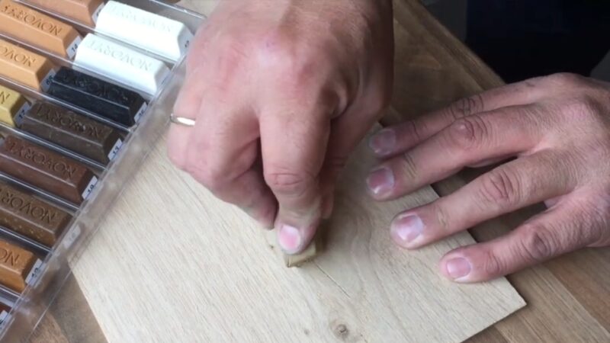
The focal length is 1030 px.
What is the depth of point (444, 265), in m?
0.378
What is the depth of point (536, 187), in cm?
37.5
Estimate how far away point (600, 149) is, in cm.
38.1
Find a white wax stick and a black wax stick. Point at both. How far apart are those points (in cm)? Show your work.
White wax stick: at (120, 63), depth ≈ 42.5 cm
Black wax stick: at (97, 96), depth ≈ 41.9 cm
Difference across the image ≈ 1.6 cm
Depth difference = 42.5 − 41.9 = 0.6 cm
Distance = √(difference across the image² + depth difference²) = √(1.6² + 0.6²) = 1.7 cm
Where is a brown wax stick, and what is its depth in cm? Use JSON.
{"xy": [72, 131], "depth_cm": 41.1}
